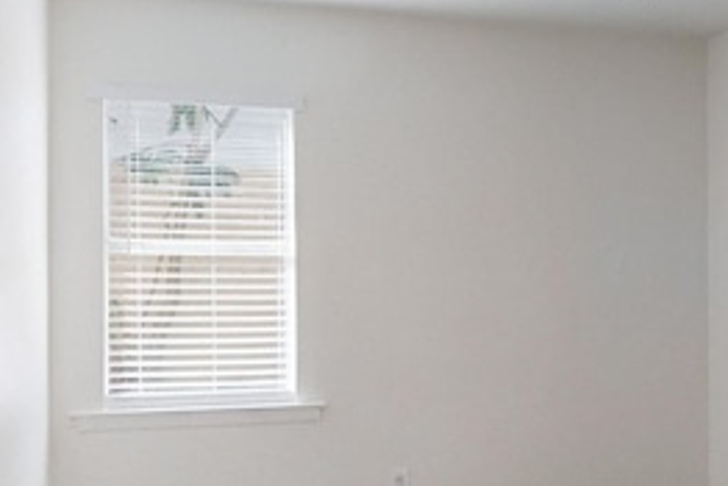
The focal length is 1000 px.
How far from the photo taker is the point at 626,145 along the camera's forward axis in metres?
4.65

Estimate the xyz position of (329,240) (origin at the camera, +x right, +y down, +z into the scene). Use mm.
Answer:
(-136, -10, 4377)

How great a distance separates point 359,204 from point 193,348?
3.06ft

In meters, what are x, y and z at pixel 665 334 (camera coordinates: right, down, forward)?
(1.47, 0.45, 4.68)

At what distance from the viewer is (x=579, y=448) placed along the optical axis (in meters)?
4.57

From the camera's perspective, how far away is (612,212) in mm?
4635

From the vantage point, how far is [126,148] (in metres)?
4.30

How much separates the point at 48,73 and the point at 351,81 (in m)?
1.20

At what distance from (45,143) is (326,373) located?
1.45m

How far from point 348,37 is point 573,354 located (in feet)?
5.80

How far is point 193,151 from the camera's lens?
436cm

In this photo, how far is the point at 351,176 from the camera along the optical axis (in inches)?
173

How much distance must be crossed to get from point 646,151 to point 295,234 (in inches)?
67.5

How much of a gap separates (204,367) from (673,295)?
7.26 feet

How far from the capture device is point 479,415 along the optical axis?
450 centimetres

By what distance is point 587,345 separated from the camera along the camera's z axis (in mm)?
4606

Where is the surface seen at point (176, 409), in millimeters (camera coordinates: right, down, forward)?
(-751, 687, 4225)

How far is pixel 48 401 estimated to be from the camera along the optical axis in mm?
4099
